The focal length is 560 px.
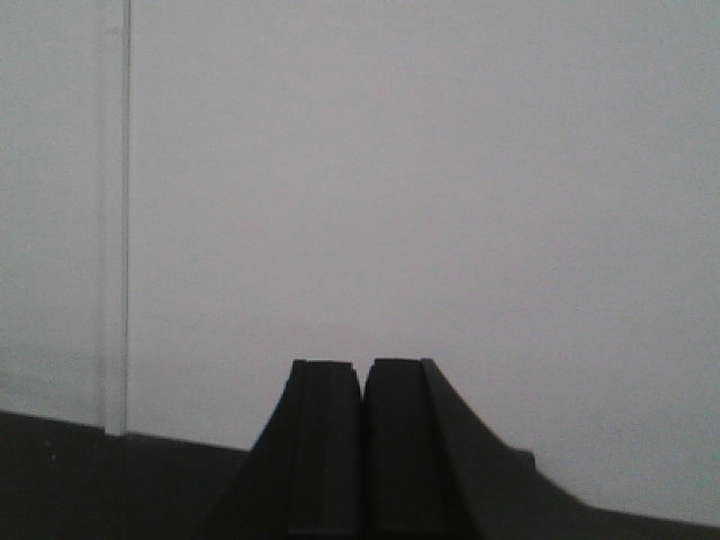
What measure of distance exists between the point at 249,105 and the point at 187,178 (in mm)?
130

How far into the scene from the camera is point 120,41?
72.7cm

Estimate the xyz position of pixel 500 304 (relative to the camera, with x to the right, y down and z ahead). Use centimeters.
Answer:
(18.2, 6.5, 71.5)

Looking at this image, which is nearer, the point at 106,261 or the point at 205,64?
the point at 205,64

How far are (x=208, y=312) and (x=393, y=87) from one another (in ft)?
1.290

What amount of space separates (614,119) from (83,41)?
2.226ft

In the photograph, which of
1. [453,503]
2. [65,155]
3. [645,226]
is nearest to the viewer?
[453,503]

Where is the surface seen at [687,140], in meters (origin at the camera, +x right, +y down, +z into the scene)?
(0.383, -0.133, 0.651)

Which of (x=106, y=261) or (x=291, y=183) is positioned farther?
(x=106, y=261)

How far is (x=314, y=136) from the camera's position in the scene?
713 mm

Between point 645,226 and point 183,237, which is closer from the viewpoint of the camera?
point 645,226

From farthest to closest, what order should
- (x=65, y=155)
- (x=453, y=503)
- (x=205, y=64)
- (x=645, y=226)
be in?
(x=65, y=155) > (x=205, y=64) > (x=645, y=226) > (x=453, y=503)

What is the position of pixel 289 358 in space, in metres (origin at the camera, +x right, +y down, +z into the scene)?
(-0.095, 0.144, 0.765)

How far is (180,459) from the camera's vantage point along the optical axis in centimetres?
77.7

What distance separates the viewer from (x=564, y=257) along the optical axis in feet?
2.275

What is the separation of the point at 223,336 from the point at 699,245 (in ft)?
2.035

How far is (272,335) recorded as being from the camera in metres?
0.769

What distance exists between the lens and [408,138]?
69.7 cm

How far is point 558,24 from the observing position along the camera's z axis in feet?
2.141

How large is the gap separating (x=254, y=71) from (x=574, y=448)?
2.109ft

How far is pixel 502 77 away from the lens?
67.0 centimetres

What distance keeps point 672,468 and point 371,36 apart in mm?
670

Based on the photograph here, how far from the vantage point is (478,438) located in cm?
8.4
